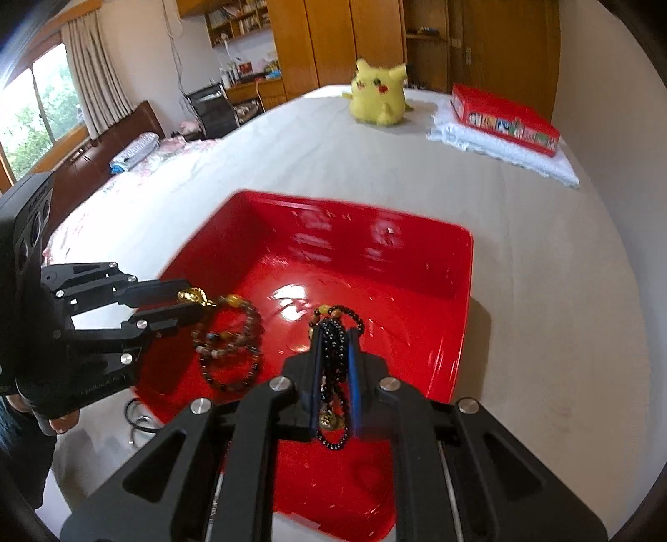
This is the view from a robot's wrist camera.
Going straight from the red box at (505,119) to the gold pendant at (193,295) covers 59.6 centimeters.
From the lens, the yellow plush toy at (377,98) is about 43.2 centimeters away.
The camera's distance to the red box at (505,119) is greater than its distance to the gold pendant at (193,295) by 20.2 centimeters.
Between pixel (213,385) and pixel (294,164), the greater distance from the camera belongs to pixel (294,164).
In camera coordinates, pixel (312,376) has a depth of 7.9 centimeters.
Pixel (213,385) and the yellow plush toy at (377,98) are 55.3 centimeters apart.
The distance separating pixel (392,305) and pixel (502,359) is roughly 11.4 centimeters.
